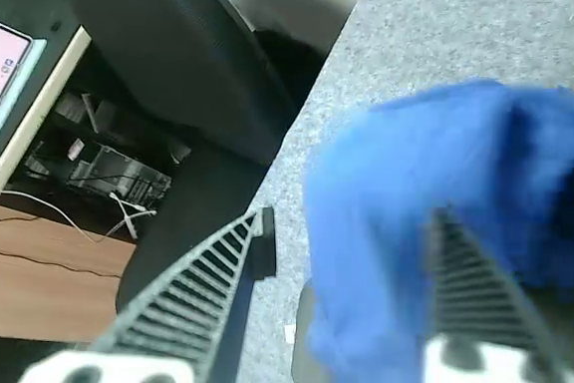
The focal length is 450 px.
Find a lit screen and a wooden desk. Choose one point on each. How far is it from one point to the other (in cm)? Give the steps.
Lit screen: at (0, 54), depth ≈ 89.4 cm
Wooden desk: at (45, 278), depth ≈ 102.6 cm
Gap in the image plane ≈ 48.4 cm
Depth gap = 102.6 - 89.4 = 13.2 cm
Straight-line distance = sqrt(gap in the image plane^2 + depth gap^2) = sqrt(48.4^2 + 13.2^2) = 50.2 cm
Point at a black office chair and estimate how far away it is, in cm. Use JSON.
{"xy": [175, 65], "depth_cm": 67.6}
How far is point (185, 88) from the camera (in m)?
0.71
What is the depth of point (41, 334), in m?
1.06
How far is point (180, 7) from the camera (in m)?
0.57
